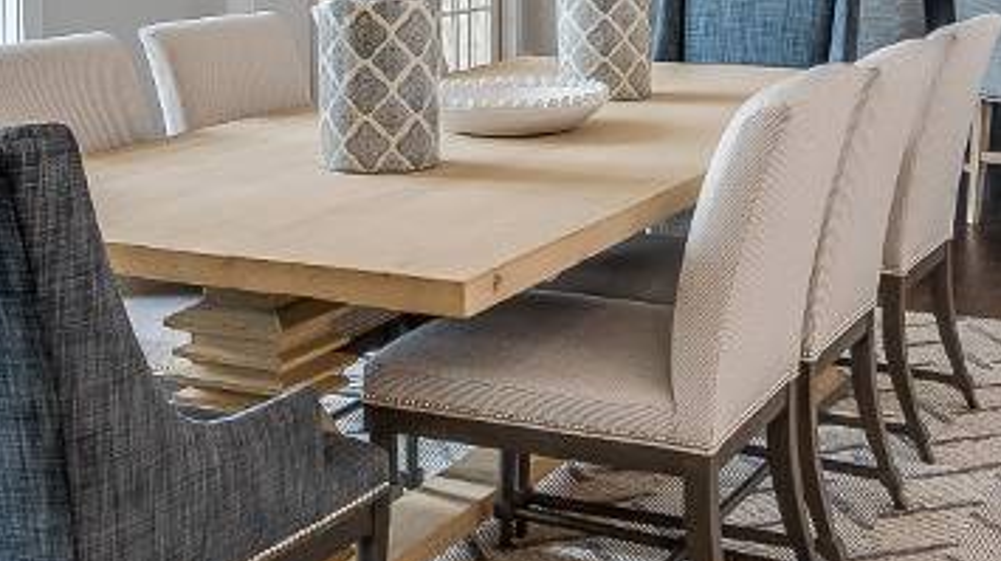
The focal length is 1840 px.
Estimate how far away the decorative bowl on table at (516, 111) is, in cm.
323.8
